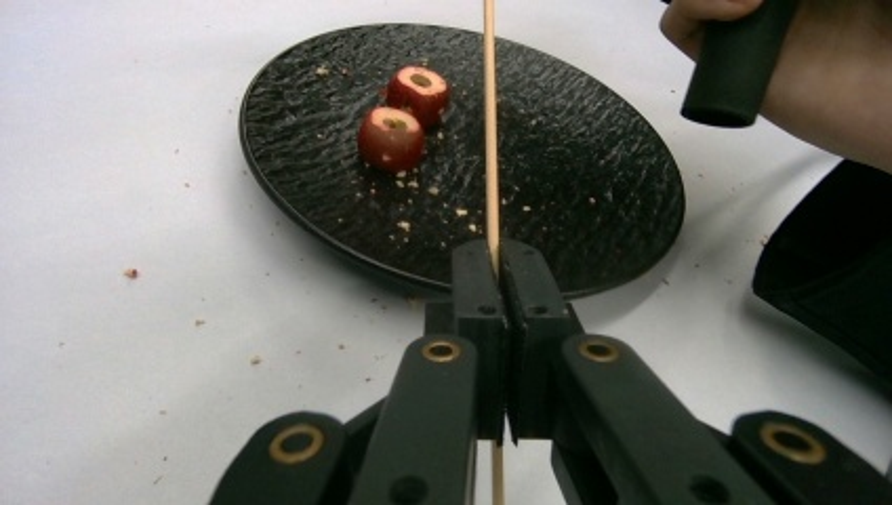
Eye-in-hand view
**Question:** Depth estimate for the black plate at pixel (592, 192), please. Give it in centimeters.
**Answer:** 21.9 centimeters

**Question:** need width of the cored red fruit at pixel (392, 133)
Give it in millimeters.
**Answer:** 28 millimeters

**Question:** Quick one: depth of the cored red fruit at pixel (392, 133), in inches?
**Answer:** 7.5 inches

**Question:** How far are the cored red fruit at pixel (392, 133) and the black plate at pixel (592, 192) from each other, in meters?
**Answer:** 0.099 meters

